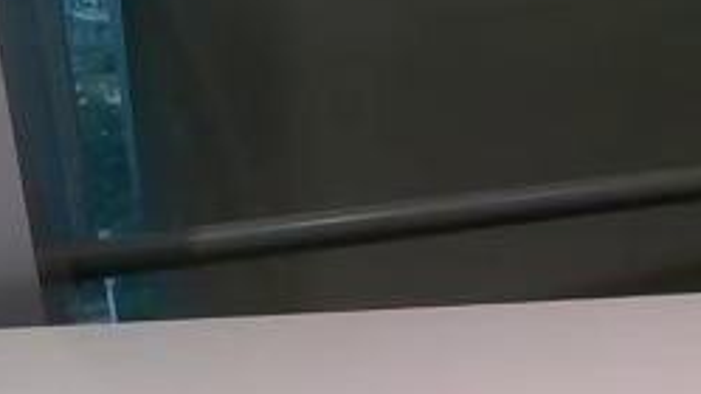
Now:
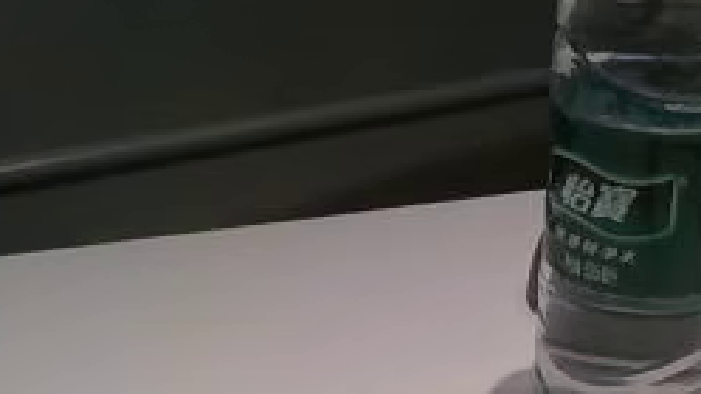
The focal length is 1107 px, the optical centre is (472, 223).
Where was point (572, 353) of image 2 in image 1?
out of view
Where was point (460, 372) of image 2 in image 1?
out of view
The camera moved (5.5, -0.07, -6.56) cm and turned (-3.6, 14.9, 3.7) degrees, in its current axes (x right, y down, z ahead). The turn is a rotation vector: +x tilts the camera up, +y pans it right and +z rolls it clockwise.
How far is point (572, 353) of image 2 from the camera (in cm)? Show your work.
Same point in image 1: out of view, so can't triangulate
Estimated depth ~ 35.5 cm
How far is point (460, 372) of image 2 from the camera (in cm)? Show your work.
Same point in image 1: out of view, so can't triangulate
Estimated depth ~ 42.6 cm
